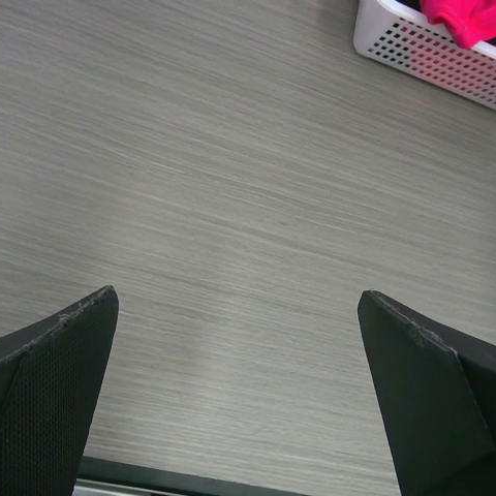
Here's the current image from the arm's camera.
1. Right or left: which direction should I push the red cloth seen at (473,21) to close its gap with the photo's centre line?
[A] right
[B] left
B
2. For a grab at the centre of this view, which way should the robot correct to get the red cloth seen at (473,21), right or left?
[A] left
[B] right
B
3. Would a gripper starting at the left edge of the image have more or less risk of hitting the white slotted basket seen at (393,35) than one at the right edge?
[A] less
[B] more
A
